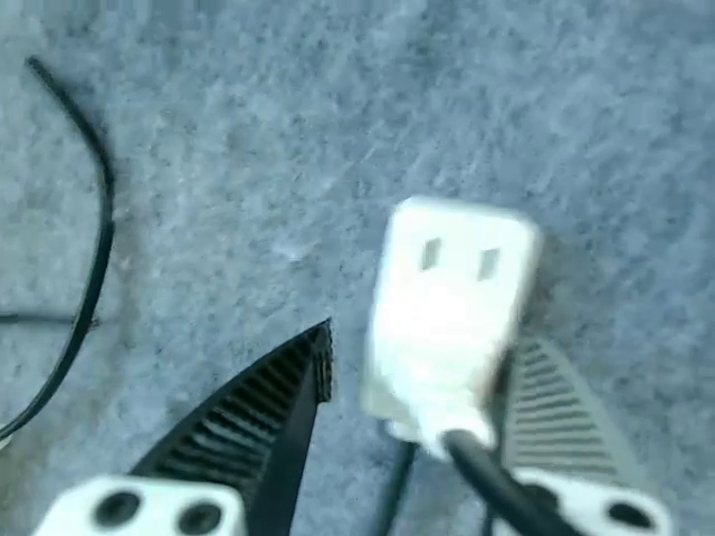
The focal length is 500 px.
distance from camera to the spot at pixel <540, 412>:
9.3 centimeters
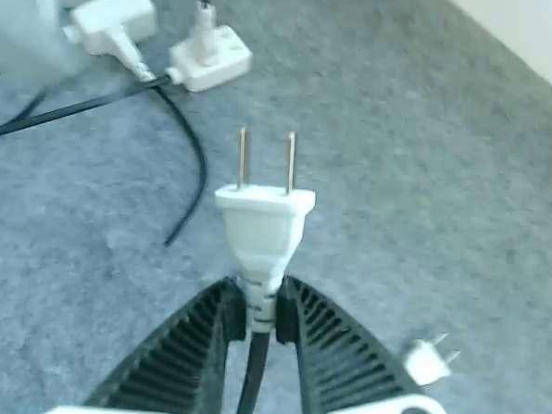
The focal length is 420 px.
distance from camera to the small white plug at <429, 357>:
24.5 centimeters
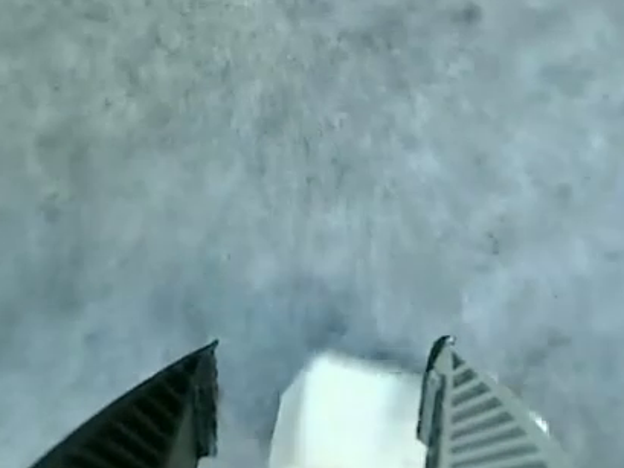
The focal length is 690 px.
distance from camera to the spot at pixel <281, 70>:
12.6 centimeters
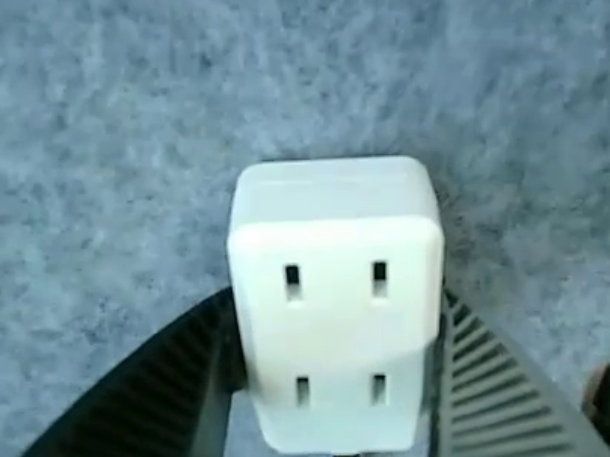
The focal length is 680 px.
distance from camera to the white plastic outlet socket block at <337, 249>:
9.7 centimeters
